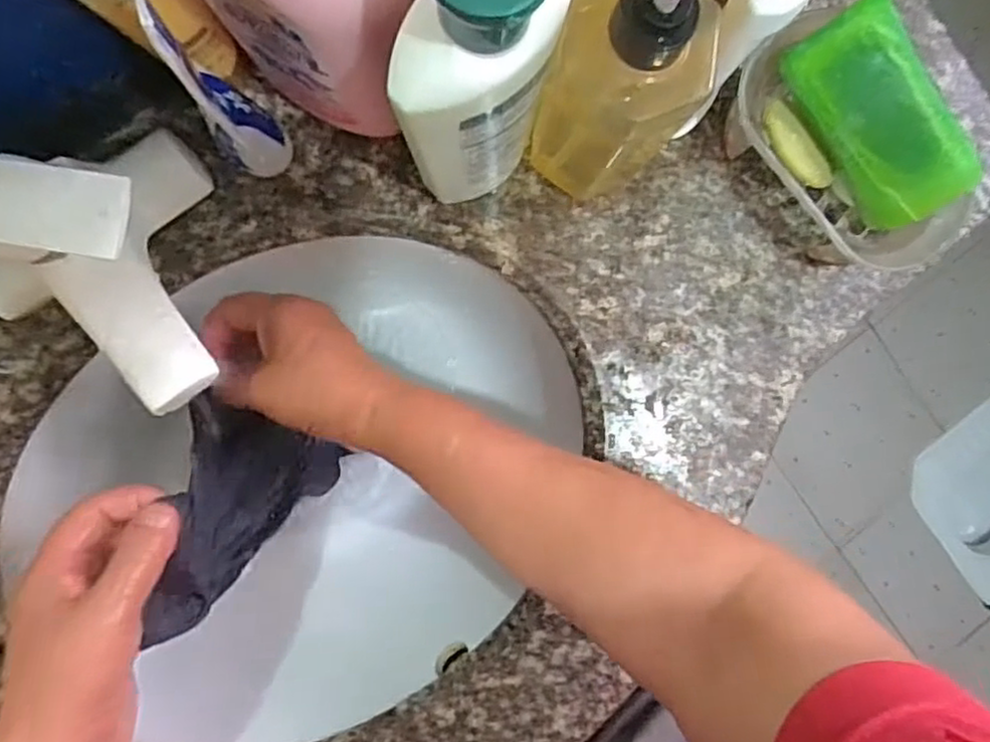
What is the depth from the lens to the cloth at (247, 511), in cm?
43.4
